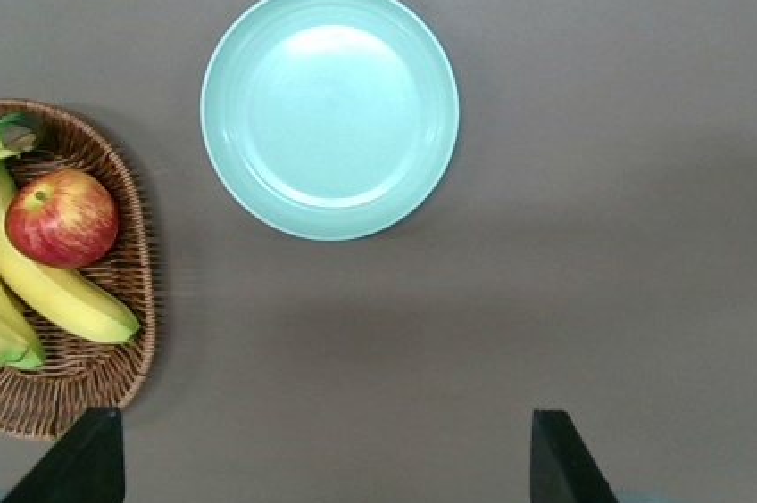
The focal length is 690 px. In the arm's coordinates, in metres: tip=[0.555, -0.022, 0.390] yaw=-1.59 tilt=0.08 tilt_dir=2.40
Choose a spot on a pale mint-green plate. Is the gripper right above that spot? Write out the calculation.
Pale mint-green plate: pixel (329, 97)
Going straight down, the gripper lands at: (387, 168)
Gap right in the picture ≈ -0.044 m
Gap up in the picture ≈ 0.056 m
Picture right, in the arm's axes = (cos(yaw), sin(yaw)) = (cos(-1.59), sin(-1.59)) = (-0.019, -1.000)
Picture up, in the arm's axes = (-sin(yaw), cos(yaw)) = (1.000, -0.019)
Move = gap right · picture right + gap up · picture up = -0.044 · (-0.019, -1.000) + 0.056 · (1.000, -0.019) = (0.057, 0.043) m
Goal = tip + move = (0.555, -0.022) + (0.057, 0.043) = (0.612, 0.021) m
Length of the move = √(0.057² + 0.043²) = 0.071 m
Lined up (within 0.02 m)? 0.071 ≥ 0.02, so no
